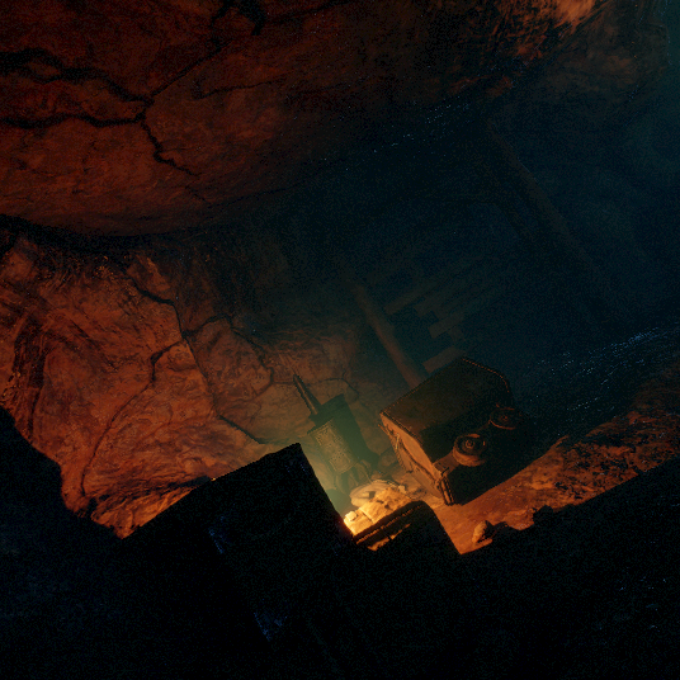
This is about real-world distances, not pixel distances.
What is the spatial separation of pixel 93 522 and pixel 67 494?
570 millimetres

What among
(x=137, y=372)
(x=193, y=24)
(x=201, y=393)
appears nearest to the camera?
(x=193, y=24)

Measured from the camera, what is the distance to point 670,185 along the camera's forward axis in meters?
8.33

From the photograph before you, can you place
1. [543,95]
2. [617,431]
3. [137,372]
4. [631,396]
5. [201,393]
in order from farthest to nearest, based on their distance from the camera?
[543,95] > [201,393] > [137,372] > [631,396] > [617,431]

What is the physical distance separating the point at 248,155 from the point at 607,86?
6.68m

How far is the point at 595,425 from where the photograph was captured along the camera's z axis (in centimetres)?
472

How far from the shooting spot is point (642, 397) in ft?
15.4

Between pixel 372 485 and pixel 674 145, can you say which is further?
pixel 674 145

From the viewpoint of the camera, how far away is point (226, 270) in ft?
24.0

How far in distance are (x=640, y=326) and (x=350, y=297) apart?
5.09 m

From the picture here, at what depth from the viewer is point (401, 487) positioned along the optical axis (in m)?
5.90

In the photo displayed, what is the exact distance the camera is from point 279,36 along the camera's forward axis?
3212 mm

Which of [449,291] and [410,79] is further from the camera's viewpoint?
[449,291]

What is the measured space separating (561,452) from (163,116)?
5.40 m

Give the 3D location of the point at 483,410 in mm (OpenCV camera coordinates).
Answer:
(1768, 862, 5237)

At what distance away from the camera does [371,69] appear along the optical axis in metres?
4.22

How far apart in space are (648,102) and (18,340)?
11.1 meters

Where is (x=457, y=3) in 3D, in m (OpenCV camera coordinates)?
(1.09, -3.16, 3.72)

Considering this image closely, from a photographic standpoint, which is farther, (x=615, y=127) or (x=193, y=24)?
(x=615, y=127)

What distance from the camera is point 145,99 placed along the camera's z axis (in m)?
3.43

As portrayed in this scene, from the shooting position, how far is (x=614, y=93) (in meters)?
7.42

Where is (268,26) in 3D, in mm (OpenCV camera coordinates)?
(-545, -2365, 2905)

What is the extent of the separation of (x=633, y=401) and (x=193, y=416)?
6.28 m
